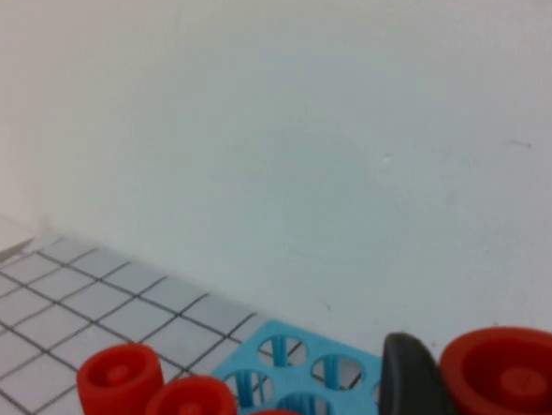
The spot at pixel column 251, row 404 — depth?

about 28.8 cm

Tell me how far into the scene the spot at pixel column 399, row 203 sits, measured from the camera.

about 30.5 cm

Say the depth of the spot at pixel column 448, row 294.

about 30.7 cm

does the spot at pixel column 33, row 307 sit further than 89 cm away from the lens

no

